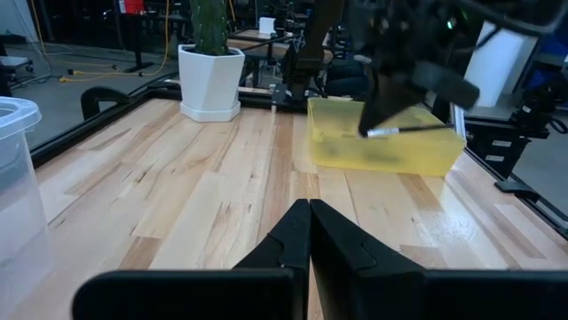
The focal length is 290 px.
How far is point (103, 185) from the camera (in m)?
0.385
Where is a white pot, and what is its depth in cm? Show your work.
Location: (209, 74)
Edges: (211, 56), (211, 121)
Size in the image = 121 - 56 = 65 px
True size ≈ 13.3 cm
Distance = focal length · true size / size in the image = 290 · 13.3 / 65 = 59.3 cm
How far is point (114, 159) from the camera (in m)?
0.446
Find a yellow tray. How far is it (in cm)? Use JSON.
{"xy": [422, 152], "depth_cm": 47.2}
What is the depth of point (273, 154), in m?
0.512
